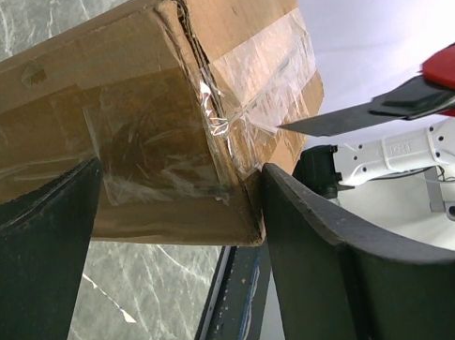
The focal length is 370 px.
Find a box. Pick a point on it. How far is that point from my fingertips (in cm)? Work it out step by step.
Where the fingertips would meet: pixel (178, 169), depth ≈ 14.9 cm
Box: pixel (174, 86), depth ≈ 11.6 cm
Forward = object depth - fingertip depth = 11.6 - 14.9 = -3.3 cm
Right of the fingertips ≈ 0.0 cm
Down from the fingertips ≈ -3.0 cm
Distance = √(forward² + right² + down²) = √((-3.3)² + 0.0² + (-3.0)²) = 4.5 cm
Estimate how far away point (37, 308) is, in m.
0.092
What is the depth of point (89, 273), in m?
0.328
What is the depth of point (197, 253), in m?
0.472
